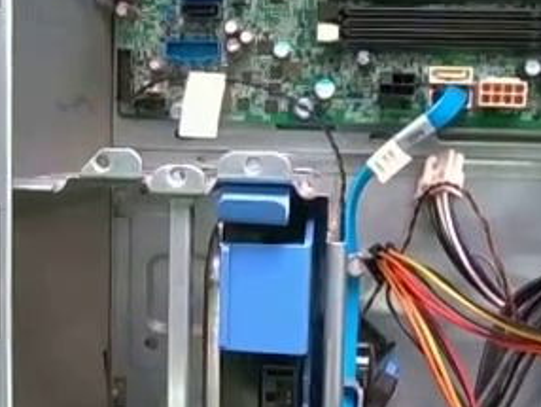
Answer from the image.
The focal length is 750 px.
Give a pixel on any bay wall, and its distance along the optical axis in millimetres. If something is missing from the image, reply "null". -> <65, 360>, 277 mm
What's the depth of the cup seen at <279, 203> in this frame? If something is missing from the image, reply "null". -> null
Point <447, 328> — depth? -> Estimated at 324 mm.
